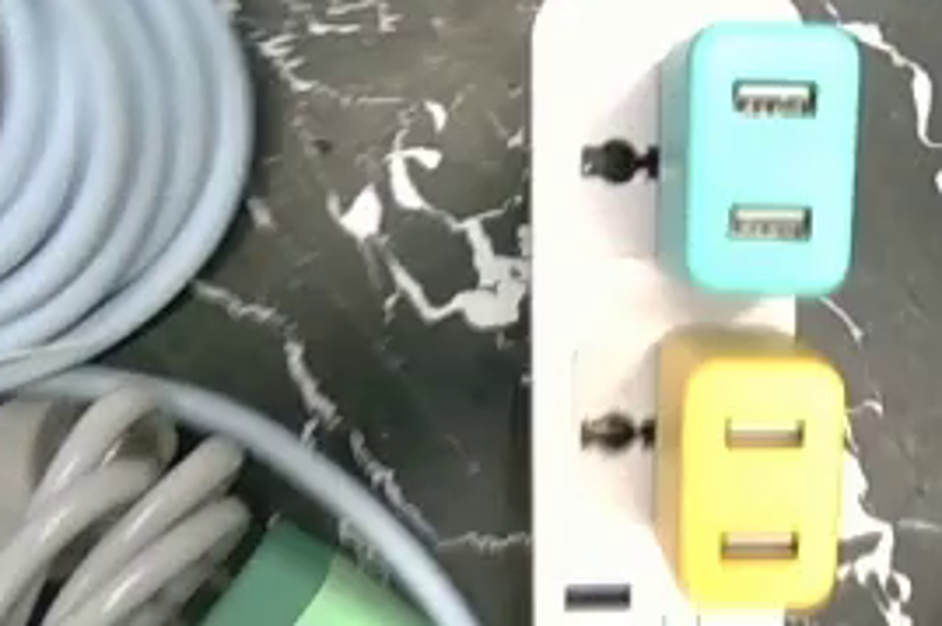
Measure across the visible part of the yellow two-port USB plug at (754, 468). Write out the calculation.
Real span: about 2.9 cm
Endpoints: (660, 468), (842, 468)
Span in the image = 842 - 660 = 182 px
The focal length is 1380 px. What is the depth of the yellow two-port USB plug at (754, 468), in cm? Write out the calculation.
Distance = focal length * real span / span in the image = 1380 * 2.9 / 182 = 22.0 cm
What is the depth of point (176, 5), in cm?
22.0
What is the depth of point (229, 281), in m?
0.27
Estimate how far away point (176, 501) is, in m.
0.25
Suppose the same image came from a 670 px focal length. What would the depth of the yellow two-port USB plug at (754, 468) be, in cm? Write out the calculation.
Distance = focal length * real span / span in the image = 670 * 2.9 / 182 = 10.7 cm
